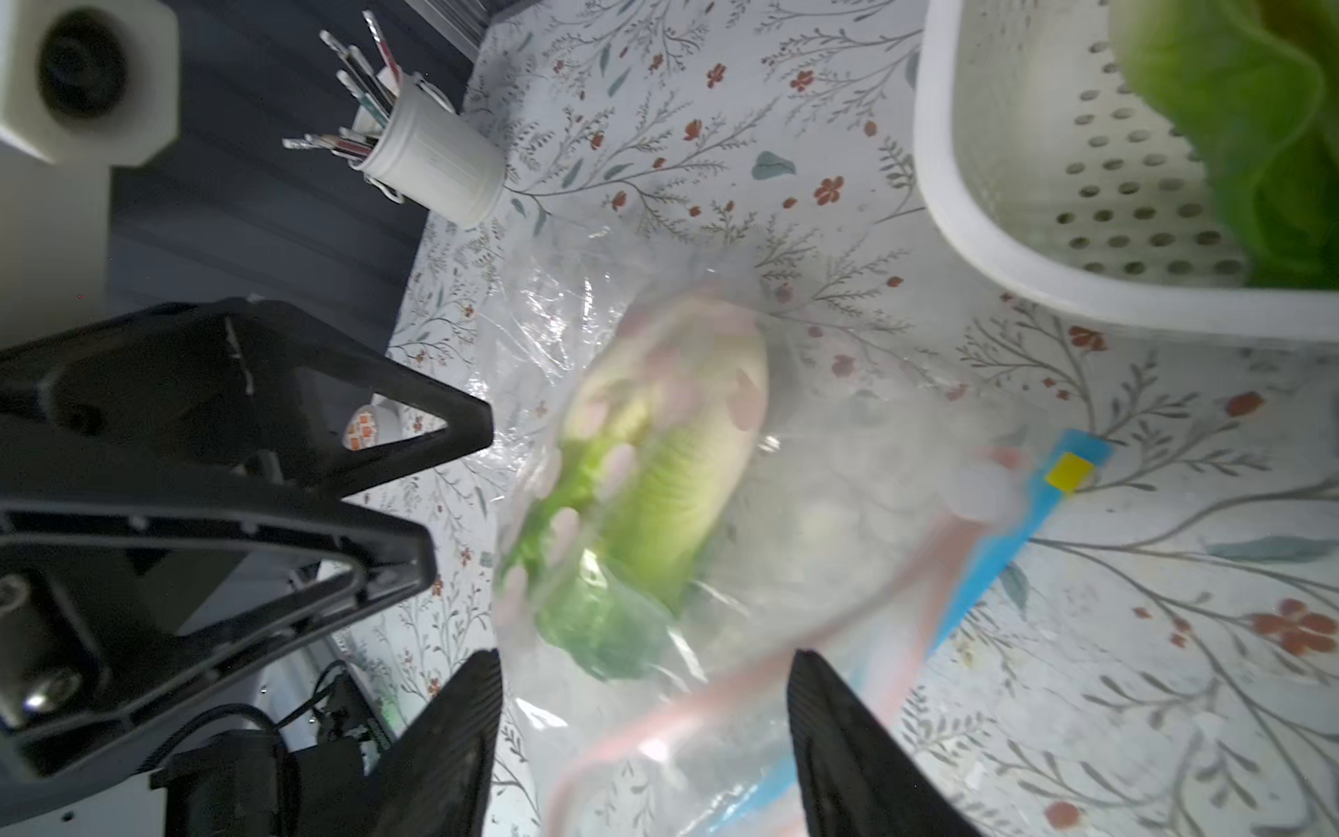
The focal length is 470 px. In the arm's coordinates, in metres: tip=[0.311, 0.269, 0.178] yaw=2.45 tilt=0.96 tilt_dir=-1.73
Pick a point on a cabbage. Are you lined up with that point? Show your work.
Cabbage: at (662, 420)
Going straight down, the gripper lands at: (855, 623)
Error right in the picture ≈ -0.045 m
Error up in the picture ≈ 0.078 m
Picture right, in the arm's axes = (cos(yaw), sin(yaw)) = (cos(2.45), sin(2.45)) = (-0.770, 0.638)
Picture up, in the arm's axes = (-sin(yaw), cos(yaw)) = (-0.638, -0.770)
Move = error right × picture right + error up × picture up = -0.045 × (-0.770, 0.638) + 0.078 × (-0.638, -0.770) = (-0.015, -0.089) m
Target = tip + move = (0.311, 0.269) + (-0.015, -0.089) = (0.296, 0.180) m
Length of the move = √((-0.015)² + (-0.089)²) = 0.090 m
Lined up (within 0.02 m)? 0.090 ≥ 0.02, so no
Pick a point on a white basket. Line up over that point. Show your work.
White basket: at (1062, 178)
Going straight down, the gripper lands at: (855, 623)
Error right in the picture ≈ 0.111 m
Error up in the picture ≈ 0.175 m
Picture right, in the arm's axes = (cos(yaw), sin(yaw)) = (cos(2.45), sin(2.45)) = (-0.770, 0.638)
Picture up, in the arm's axes = (-sin(yaw), cos(yaw)) = (-0.638, -0.770)
Move = error right × picture right + error up × picture up = 0.111 × (-0.770, 0.638) + 0.175 × (-0.638, -0.770) = (-0.197, -0.064) m
Target = tip + move = (0.311, 0.269) + (-0.197, -0.064) = (0.114, 0.205) m
Length of the move = √((-0.197)² + (-0.064)²) = 0.207 m
Lined up before the move (within 0.02 m)? 0.207 ≥ 0.02, so no
